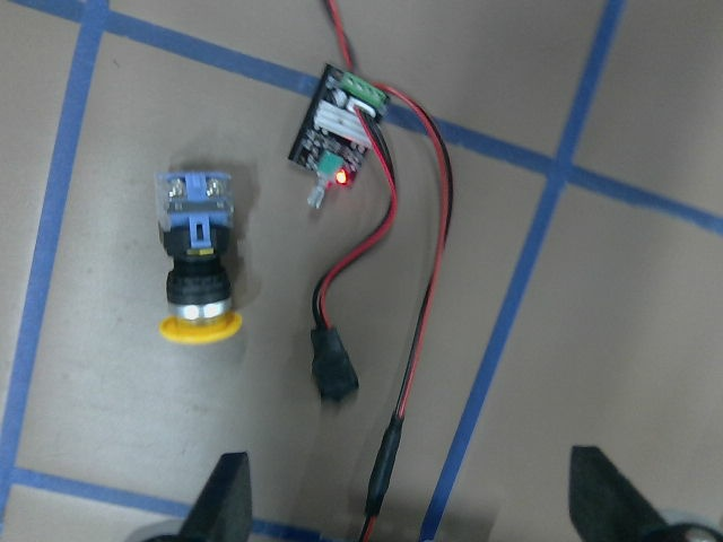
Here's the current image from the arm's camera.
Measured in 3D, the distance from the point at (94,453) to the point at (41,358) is 6 cm.
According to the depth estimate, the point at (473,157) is 26 cm from the camera.
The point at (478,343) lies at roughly 29 cm from the camera.
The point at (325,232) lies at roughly 26 cm from the camera.
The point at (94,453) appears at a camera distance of 28 cm.
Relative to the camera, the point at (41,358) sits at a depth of 26 cm.
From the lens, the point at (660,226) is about 28 cm away.
